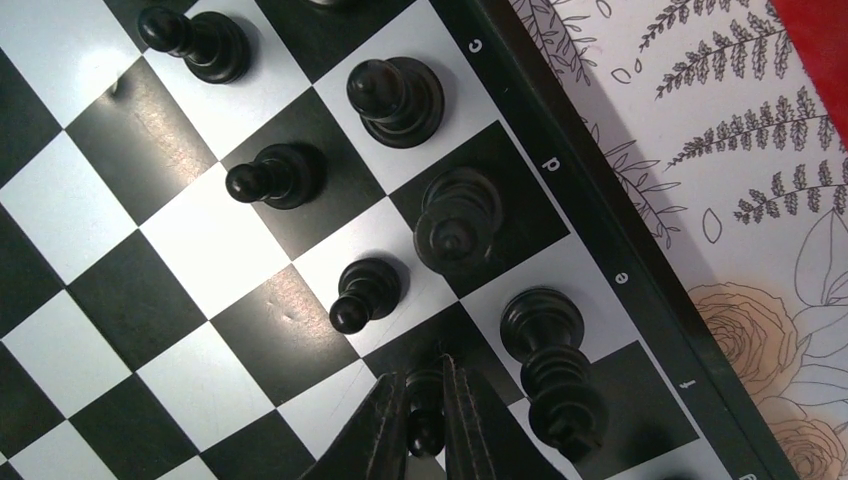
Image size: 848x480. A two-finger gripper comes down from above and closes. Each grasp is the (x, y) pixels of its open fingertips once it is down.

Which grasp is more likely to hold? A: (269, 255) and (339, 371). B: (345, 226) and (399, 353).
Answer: B

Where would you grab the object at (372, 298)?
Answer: [[280, 227], [455, 354]]

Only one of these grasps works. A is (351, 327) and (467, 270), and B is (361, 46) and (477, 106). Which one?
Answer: B

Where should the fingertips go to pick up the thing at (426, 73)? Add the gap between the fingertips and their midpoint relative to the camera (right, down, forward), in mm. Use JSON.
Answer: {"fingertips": [[293, 176], [526, 25]], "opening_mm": 59, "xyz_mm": [-5, -30, 92]}

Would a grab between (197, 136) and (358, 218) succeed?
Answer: Yes

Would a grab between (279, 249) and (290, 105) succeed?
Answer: Yes

